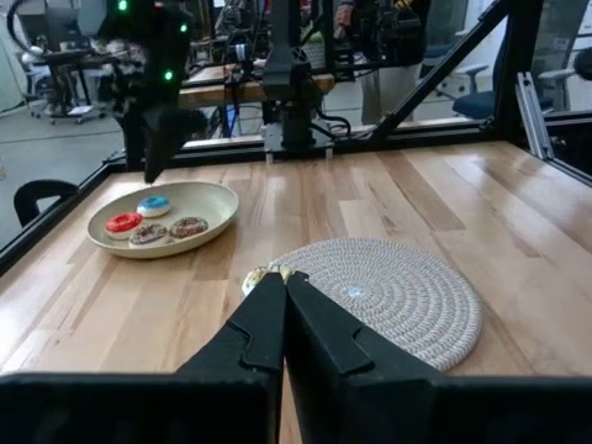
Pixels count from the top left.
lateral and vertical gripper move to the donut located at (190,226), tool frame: left 9.0 centimetres, then down 12.0 centimetres
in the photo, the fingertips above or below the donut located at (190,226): below
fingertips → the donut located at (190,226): 41.2 centimetres
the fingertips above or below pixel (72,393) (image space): above
